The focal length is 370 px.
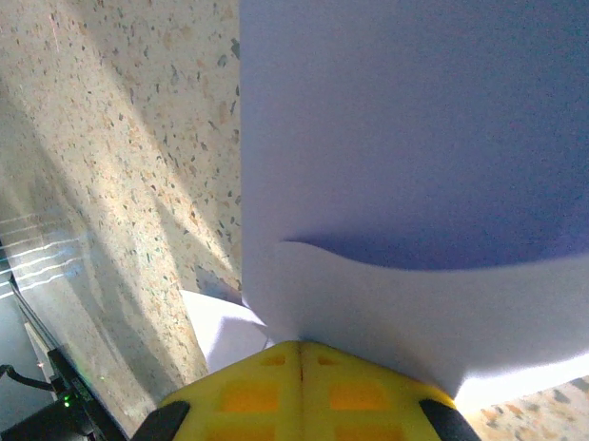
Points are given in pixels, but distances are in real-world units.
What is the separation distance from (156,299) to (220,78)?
4.10 inches

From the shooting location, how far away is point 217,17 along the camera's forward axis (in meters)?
0.079

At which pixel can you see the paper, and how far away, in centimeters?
(420, 133), 5.6 centimeters

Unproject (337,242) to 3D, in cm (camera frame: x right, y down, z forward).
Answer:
(0.9, 0.4, 7.4)

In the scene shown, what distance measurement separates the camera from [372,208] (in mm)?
66

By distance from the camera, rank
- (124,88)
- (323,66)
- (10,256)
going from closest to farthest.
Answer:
(323,66), (124,88), (10,256)

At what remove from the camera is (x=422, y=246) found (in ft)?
0.202

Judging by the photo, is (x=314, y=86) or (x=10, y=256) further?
(x=10, y=256)

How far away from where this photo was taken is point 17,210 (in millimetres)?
327

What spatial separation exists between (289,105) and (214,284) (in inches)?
2.56

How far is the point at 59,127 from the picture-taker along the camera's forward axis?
0.175 metres

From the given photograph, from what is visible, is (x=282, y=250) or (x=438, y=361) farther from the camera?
(x=282, y=250)

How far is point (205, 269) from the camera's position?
0.117 metres

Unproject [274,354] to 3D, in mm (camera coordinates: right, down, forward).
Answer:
(-4, 29, 82)

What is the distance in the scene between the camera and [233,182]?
0.093 m

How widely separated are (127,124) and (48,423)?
0.340 metres

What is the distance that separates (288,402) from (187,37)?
0.269 feet

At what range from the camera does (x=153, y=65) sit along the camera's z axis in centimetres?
10.2
